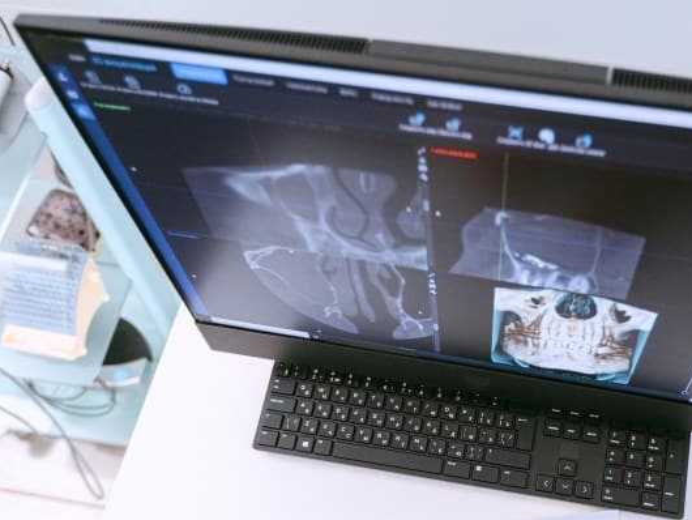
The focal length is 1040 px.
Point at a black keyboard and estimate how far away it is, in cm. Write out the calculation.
Position in the image: (473, 440)
Endpoints: (265, 401), (684, 476)
Size in pixels = √((684 - 265)² + (476 - 401)²) = 426 px
Physical size ≈ 40.4 cm
Distance from the camera = focal length · physical size / size in pixels = 1040 · 40.4 / 426 = 98.6 cm
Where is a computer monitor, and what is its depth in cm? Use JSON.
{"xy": [511, 212], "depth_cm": 72.6}
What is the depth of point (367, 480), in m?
1.00
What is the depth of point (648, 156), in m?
0.67
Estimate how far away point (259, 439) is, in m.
1.00
